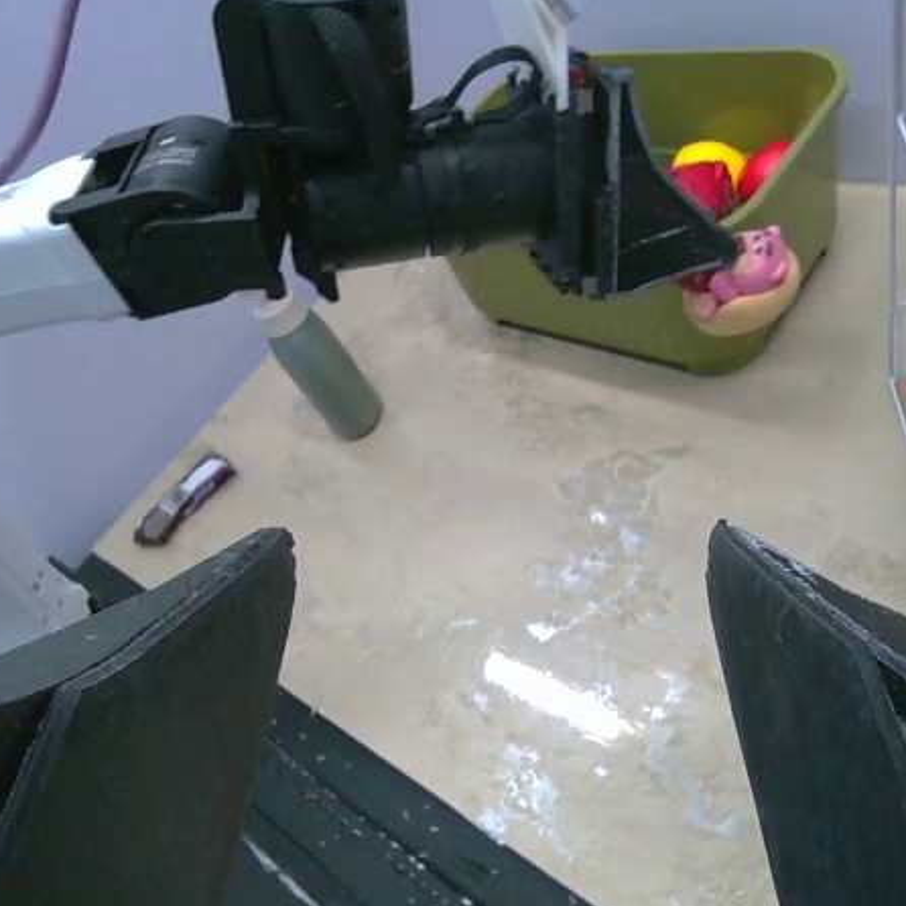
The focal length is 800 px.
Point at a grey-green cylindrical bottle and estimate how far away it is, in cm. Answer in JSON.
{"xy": [309, 352], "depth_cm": 76.3}
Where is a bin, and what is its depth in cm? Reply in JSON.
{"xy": [746, 98], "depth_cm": 75.5}
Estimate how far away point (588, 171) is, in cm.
34.5
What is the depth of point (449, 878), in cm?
52.4
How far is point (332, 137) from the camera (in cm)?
31.0
